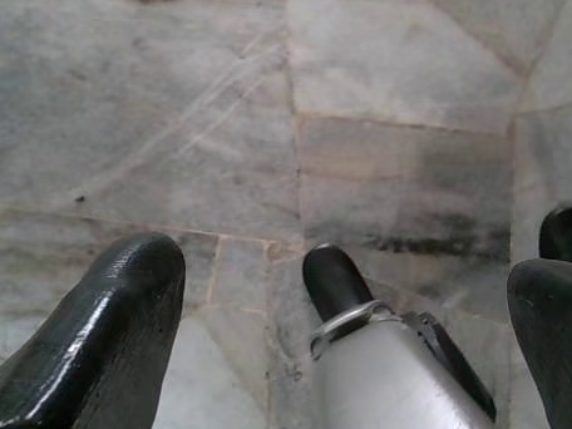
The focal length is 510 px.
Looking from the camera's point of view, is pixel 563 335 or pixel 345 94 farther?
pixel 345 94

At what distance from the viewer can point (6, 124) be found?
26.89 inches

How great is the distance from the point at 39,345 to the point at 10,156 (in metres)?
0.705

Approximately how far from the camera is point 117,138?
2.206ft

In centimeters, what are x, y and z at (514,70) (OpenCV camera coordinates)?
(29.5, -18.5, 63.7)

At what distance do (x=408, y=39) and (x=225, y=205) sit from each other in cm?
31.8

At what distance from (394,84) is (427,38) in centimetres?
7.3

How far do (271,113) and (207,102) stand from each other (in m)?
0.084

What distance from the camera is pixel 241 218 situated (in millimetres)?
657

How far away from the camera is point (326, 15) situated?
656 mm

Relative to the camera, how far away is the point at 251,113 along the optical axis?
661mm

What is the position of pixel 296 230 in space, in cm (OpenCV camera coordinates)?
(1.4, 2.1, 65.2)

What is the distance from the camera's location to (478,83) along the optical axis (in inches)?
25.23

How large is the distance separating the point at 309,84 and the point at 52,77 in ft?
1.102

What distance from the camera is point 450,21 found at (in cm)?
64.4

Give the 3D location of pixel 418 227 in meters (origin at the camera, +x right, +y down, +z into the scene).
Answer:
(0.171, 0.017, 0.643)

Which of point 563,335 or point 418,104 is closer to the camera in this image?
point 563,335

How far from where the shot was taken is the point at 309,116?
2.151 ft

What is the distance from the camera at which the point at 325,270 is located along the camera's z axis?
2.004 feet

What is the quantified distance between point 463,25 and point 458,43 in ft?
0.076

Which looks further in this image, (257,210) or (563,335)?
(257,210)
